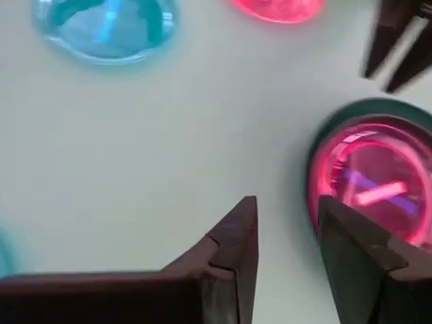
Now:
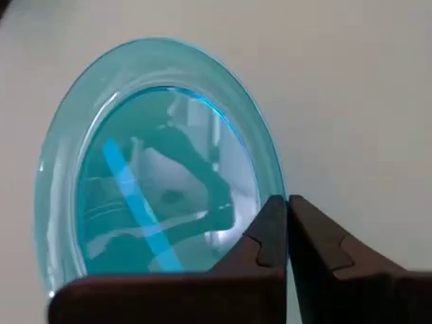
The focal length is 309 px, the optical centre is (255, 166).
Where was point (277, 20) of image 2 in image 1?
[122, 131]
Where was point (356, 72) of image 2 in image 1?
[161, 174]
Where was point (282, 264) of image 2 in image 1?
on the gripper
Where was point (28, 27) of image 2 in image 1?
out of view
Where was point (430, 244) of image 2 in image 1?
hidden
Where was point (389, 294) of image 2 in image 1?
on the gripper
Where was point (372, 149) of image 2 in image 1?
[158, 223]
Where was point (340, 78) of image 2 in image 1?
[150, 177]
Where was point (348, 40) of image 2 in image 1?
[162, 154]
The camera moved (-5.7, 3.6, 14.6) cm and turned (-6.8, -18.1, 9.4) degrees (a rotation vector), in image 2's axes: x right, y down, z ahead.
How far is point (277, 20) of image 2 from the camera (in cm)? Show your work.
Match in image 1: (122, 131)
Lens distortion: small
Without the rotation = (122, 131) rotated by (6.8, 18.1, -9.4) degrees = (219, 111)
Shift in y = 111 - 20 = 91 px
Pixels from centre = 111 - 166 = -55 px
Depth = (focal length × move down - pixels from centre × move ahead) / shift = (309 × 3.6 - (-55) × 14.6) / 91 = (1112.4 - (-803)) / 91 = 1915.4 / 91 = 21.0 cm
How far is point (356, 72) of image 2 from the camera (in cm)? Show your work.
Match in image 1: (161, 174)
Lens distortion: small
Without the rotation = (161, 174) rotated by (6.8, 18.1, -9.4) degrees = (260, 144)
Shift in x = 260 - 356 = -96 px
Pixels from centre = 260 - 255 = 5 px
Depth = (focal length × move right - pixels from centre × move ahead) / shift = (309 × (-5.7) - 5 × 14.6) / (-96) = (-1761.3 - 73) / (-96) = -1834.3 / (-96) = 19.1 cm
